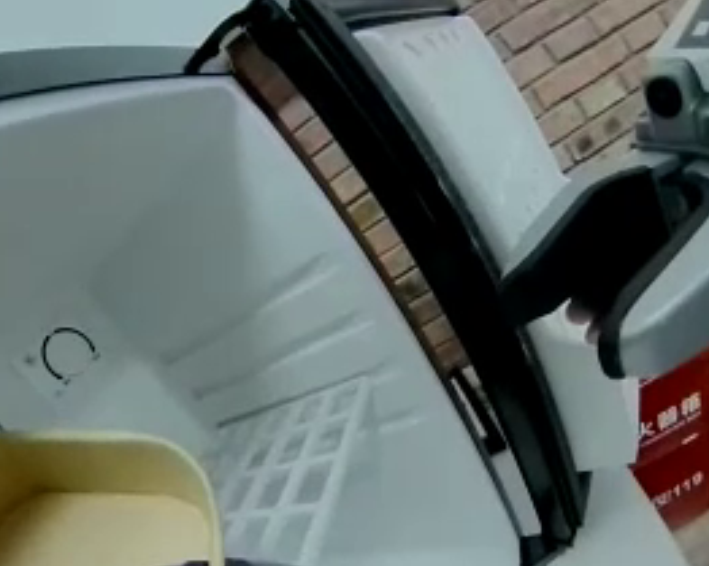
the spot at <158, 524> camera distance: 105 millimeters.
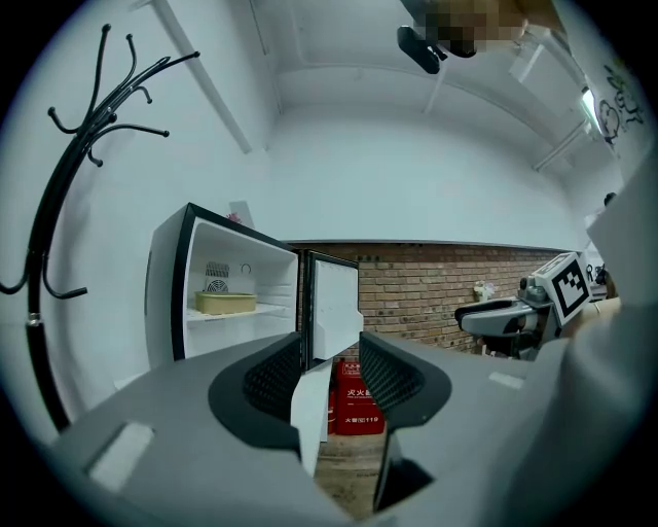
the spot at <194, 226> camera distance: 229 millimeters.
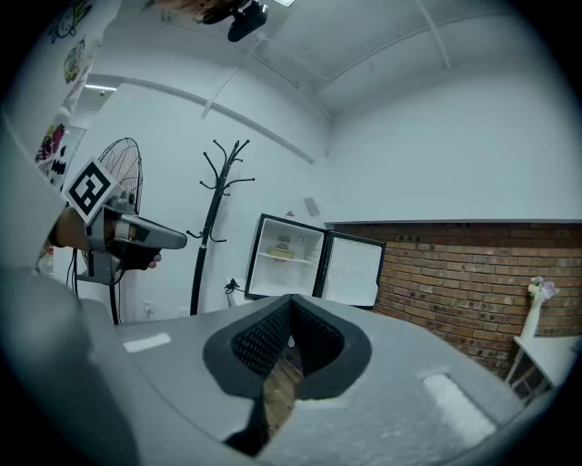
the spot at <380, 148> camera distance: 991 millimeters.
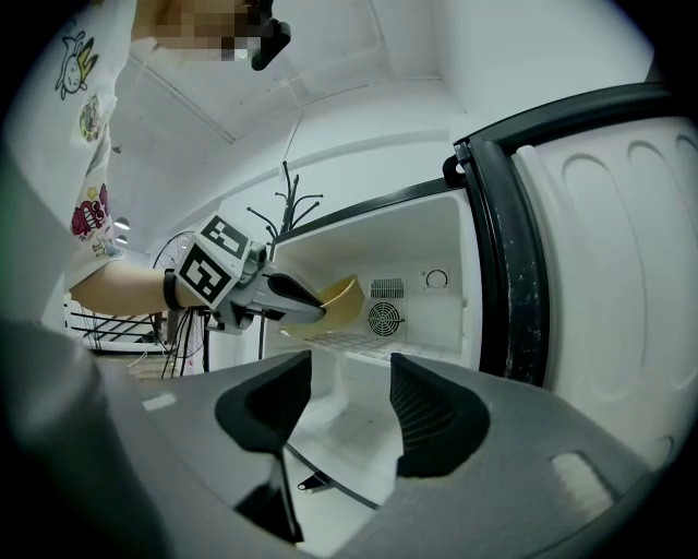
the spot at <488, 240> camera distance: 92 millimeters.
